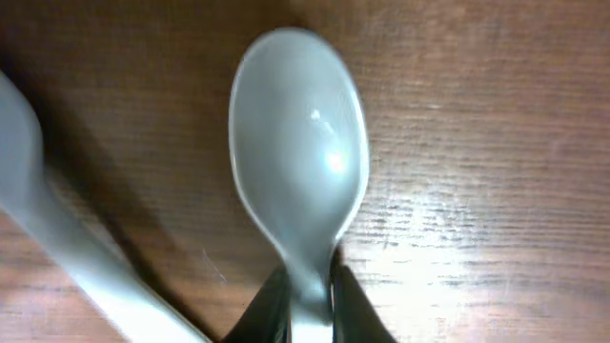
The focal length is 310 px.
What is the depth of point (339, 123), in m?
0.079
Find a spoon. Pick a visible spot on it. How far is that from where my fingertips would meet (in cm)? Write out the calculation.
Where the fingertips would meet: pixel (301, 284), depth ≈ 9.5 cm
Spoon: pixel (297, 131), depth ≈ 8.0 cm
Ahead = object depth − fingertip depth = 8.0 − 9.5 = -1.5 cm
Right of the fingertips ≈ -0.1 cm
Down from the fingertips ≈ -4.5 cm
Straight-line distance = √(ahead² + right² + down²) = √((-1.5)² + (-0.1)² + (-4.5)²) = 4.7 cm
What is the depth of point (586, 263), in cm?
10.1
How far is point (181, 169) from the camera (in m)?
0.084
